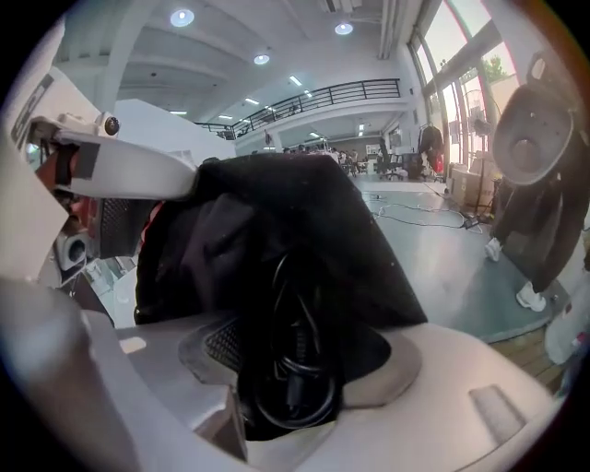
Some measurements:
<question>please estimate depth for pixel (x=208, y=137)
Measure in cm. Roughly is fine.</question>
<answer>357 cm from the camera.</answer>
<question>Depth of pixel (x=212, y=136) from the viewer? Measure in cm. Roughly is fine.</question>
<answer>Looks like 371 cm.</answer>
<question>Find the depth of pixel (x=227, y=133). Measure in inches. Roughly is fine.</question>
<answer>The camera is 226 in from pixel (x=227, y=133).</answer>
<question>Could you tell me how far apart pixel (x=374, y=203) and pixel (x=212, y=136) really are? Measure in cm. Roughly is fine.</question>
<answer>My estimate is 520 cm.</answer>
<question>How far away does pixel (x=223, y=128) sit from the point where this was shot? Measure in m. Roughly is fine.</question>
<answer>Maybe 5.56 m.</answer>
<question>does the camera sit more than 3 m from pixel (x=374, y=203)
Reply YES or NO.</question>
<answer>NO</answer>
